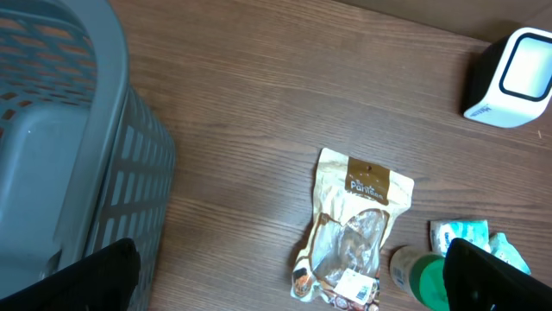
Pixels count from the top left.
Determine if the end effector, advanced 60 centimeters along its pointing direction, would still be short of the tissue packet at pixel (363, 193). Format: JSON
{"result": false}

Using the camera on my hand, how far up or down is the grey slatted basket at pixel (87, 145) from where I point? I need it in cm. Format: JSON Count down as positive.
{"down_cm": -1.0}

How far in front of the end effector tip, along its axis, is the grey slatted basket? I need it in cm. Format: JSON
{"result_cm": 6.9}

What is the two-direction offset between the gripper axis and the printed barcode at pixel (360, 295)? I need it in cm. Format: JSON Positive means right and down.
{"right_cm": 11.7, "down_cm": 27.1}

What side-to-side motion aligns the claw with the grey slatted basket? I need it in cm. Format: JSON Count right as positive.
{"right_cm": -10.4}

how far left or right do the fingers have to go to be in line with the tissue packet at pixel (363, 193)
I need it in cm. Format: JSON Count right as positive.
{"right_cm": 12.5}

